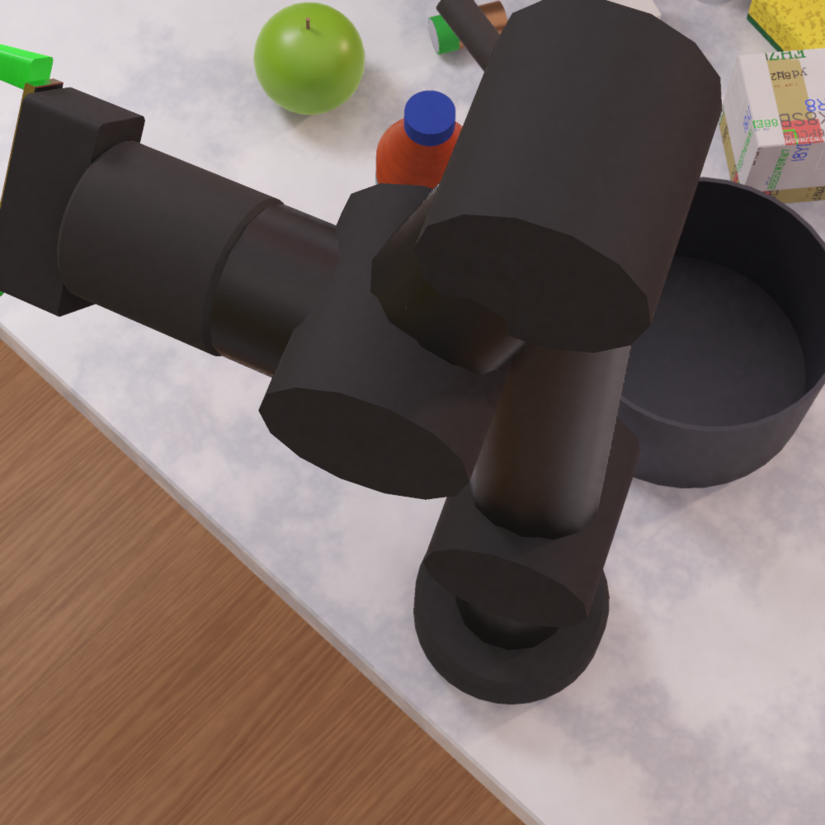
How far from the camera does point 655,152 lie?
2.115ft

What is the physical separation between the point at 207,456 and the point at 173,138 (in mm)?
233

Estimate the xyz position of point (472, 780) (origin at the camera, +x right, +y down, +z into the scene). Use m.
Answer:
(0.060, 0.367, 1.872)

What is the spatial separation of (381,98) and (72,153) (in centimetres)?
53.3

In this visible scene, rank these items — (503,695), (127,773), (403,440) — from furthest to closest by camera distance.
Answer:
(127,773) → (503,695) → (403,440)

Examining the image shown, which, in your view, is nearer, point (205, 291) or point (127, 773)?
point (205, 291)

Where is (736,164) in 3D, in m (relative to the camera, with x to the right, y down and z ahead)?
(0.214, -0.163, 1.239)

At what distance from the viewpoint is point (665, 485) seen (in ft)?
3.826

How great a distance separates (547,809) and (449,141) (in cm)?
39.2

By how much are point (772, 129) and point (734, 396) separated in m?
0.170

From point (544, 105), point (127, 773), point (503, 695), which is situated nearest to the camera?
point (544, 105)

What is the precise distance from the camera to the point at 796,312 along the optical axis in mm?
1197

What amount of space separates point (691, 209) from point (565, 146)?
0.557 m

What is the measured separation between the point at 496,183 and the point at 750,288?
0.617m

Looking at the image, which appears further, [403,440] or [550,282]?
[403,440]

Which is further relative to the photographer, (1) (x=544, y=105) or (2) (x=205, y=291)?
(2) (x=205, y=291)

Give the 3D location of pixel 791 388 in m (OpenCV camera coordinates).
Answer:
(0.241, -0.015, 1.192)

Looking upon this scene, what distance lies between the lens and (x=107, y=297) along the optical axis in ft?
2.522

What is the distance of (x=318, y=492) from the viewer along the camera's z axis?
1.160m

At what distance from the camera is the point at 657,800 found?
1.087m

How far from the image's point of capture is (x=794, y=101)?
1195mm

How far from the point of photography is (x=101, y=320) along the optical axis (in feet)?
3.949

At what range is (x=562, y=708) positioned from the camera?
43.63 inches
